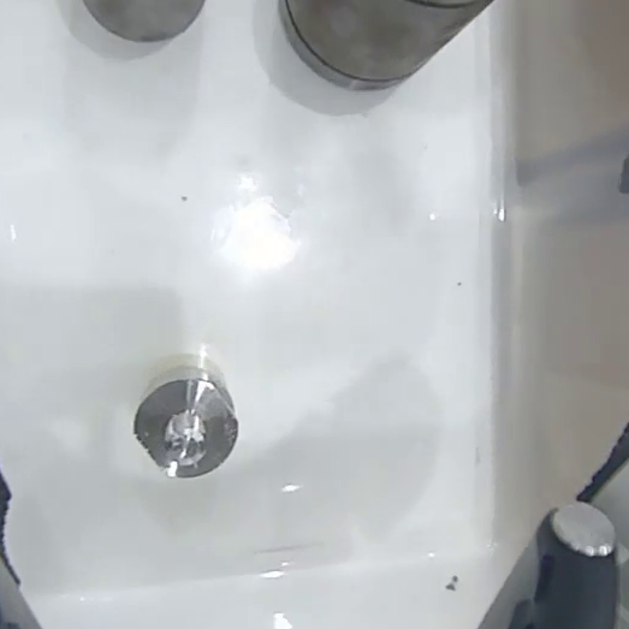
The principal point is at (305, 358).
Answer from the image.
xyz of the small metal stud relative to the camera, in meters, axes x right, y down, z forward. (-0.024, 0.015, 0.135)
